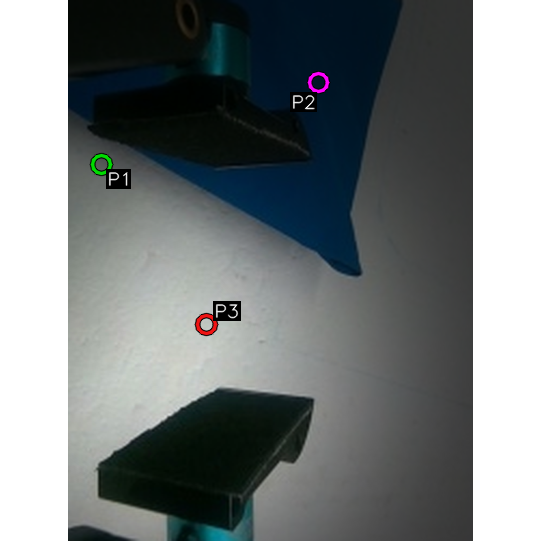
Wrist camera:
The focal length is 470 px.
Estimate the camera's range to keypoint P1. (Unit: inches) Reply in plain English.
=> Looking through the camera, keypoint P1 is about 6in away.
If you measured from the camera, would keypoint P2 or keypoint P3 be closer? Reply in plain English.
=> Of keypoint P2 and keypoint P3, the shallower in depth is keypoint P3.
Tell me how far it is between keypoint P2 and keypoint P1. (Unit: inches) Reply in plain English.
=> The direct distance between keypoint P2 and keypoint P1 works out to 5in.
